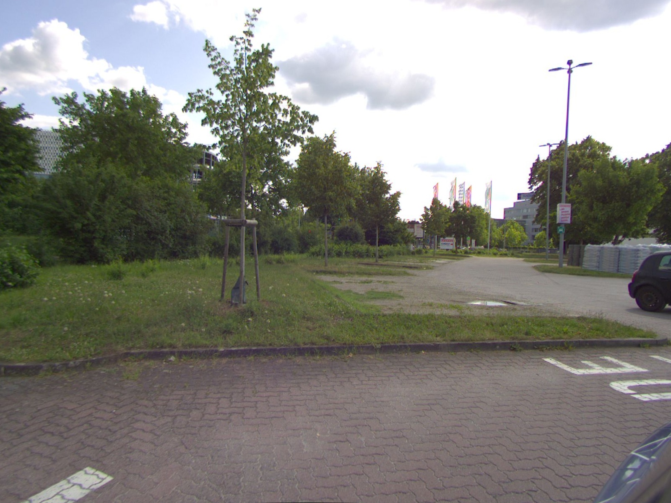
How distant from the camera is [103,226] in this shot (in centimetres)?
1507

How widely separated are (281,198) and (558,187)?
60.2 m

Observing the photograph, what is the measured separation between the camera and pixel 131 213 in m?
15.3

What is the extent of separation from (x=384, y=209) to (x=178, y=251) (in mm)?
12090

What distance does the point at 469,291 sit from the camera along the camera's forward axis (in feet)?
38.9

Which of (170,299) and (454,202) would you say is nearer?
(170,299)

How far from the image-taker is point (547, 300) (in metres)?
10.7

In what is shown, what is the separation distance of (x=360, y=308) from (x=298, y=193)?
1277cm

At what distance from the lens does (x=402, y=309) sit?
8161mm

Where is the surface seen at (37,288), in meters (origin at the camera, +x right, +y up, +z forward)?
(-6.17, -0.74, 8.27)

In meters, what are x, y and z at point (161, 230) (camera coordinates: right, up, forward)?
(-8.12, 0.93, 18.97)

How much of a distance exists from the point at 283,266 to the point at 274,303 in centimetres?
983

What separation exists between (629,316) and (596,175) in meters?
23.0

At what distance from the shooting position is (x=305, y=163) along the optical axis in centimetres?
1795

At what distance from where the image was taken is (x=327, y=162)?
18.4 metres

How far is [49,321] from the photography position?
5.76 metres

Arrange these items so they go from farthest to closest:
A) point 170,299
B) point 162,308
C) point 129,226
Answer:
point 129,226 → point 170,299 → point 162,308

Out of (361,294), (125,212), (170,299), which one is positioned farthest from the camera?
(125,212)

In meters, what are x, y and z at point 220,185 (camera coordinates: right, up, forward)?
(-10.58, 5.85, 37.51)

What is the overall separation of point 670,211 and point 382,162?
77.1m

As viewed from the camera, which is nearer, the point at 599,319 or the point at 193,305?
the point at 193,305

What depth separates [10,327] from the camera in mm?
5400

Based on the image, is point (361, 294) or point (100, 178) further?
point (100, 178)
